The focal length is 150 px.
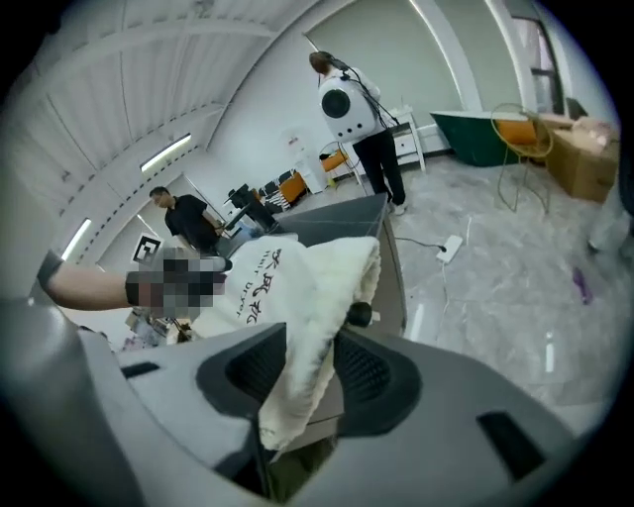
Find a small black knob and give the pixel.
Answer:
(358, 315)

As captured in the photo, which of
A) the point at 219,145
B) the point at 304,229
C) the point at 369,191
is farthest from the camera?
the point at 219,145

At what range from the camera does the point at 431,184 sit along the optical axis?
4.232ft

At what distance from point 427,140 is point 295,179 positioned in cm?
247.4

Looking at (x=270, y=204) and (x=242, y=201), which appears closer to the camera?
(x=242, y=201)

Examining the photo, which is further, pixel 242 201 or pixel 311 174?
pixel 311 174

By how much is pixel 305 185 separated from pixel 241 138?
1.967 meters

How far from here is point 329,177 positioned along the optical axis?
2726mm

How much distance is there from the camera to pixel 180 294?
238 mm

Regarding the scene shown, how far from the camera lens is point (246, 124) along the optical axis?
2.515m

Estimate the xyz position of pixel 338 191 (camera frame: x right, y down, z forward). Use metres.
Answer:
(0.518, -1.040, 2.422)

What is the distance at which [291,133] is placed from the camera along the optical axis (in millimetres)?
2322

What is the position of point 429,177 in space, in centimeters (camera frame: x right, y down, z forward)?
(144.5, -88.9, 138.0)

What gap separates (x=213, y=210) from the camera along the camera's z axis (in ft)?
12.850

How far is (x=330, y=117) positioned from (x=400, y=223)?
3.357ft

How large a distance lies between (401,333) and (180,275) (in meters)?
0.944

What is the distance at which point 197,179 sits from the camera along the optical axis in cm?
350.0

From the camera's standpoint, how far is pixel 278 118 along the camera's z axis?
7.290 feet
